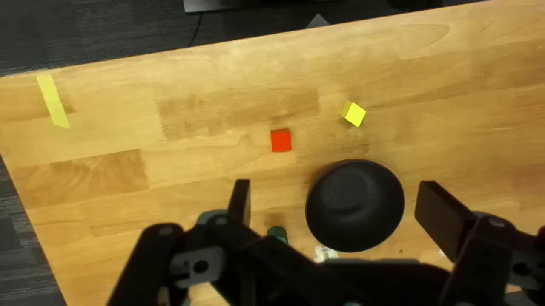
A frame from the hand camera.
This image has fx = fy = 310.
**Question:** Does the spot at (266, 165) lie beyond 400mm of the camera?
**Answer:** yep

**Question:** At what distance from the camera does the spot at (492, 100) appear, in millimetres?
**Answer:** roughly 546mm

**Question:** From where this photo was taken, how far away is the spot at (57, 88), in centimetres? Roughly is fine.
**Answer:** roughly 51cm

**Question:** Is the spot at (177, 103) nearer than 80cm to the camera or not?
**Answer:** yep

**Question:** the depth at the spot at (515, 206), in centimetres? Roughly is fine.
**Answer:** roughly 61cm

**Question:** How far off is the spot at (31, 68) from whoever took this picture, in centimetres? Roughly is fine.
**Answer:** roughly 128cm

